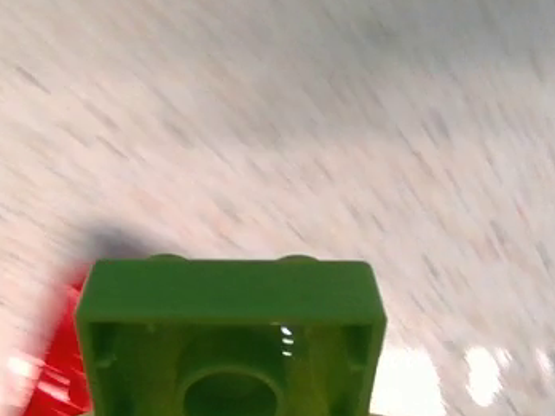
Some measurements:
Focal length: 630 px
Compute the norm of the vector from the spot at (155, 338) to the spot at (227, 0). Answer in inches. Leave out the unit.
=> 5.2
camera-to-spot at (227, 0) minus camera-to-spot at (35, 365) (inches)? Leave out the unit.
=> -1.1
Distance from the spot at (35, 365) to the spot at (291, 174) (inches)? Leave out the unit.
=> 4.3
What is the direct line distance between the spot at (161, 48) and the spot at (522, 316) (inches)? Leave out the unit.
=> 5.2
